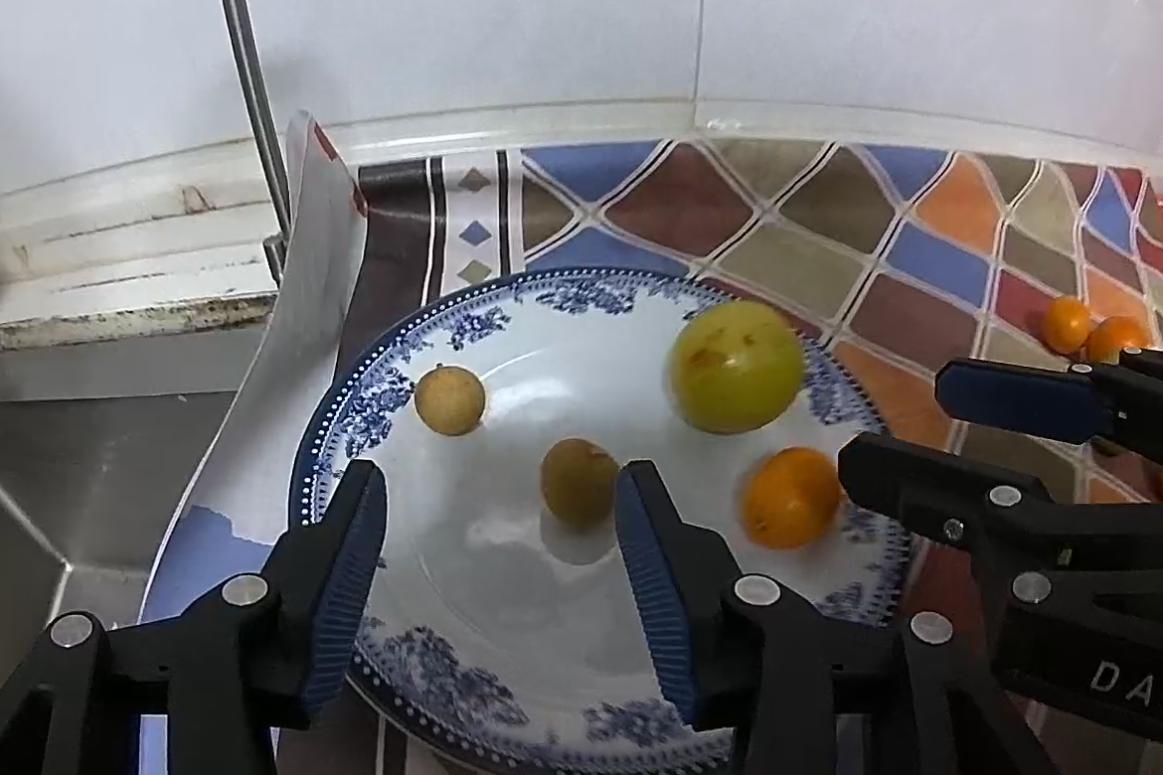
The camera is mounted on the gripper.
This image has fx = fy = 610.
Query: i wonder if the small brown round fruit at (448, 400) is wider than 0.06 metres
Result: nope
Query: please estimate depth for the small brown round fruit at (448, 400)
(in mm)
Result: about 218 millimetres
